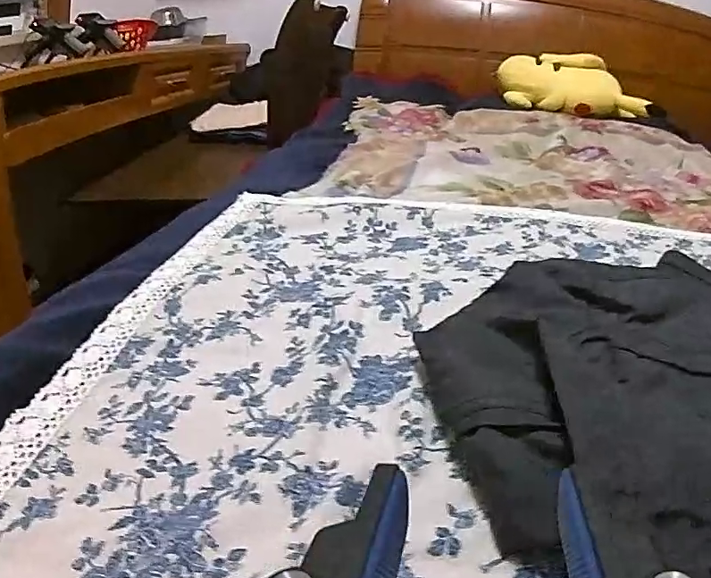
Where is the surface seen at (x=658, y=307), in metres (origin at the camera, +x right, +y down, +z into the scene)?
(0.285, 0.013, 0.468)

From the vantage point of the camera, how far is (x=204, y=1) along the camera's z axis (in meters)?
1.850

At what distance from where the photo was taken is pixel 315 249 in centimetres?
62.4

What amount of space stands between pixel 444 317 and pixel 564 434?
191 mm

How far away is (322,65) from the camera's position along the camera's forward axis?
1397 millimetres

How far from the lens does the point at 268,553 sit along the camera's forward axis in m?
0.239

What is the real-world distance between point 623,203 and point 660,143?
697mm

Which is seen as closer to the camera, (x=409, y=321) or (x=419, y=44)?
(x=409, y=321)

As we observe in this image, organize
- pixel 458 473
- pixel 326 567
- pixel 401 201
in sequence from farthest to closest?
pixel 401 201
pixel 458 473
pixel 326 567

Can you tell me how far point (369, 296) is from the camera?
48.1 cm

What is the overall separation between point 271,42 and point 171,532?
1.945m

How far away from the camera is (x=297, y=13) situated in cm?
110.1

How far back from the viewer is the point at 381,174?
93.6 cm

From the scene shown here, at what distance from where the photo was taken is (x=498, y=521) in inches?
10.16

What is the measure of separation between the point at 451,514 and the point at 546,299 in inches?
8.65

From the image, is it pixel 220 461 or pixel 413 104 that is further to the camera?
pixel 413 104

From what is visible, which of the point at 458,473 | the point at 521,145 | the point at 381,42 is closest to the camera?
the point at 458,473

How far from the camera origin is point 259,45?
74.92 inches

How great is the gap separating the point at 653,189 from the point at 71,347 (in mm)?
1021

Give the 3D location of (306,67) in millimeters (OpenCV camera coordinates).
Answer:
(-139, -536, 1273)

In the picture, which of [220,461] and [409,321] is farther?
[409,321]

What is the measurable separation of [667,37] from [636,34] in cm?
11.8

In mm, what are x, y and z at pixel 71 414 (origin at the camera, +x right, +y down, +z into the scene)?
(-200, 77, 340)
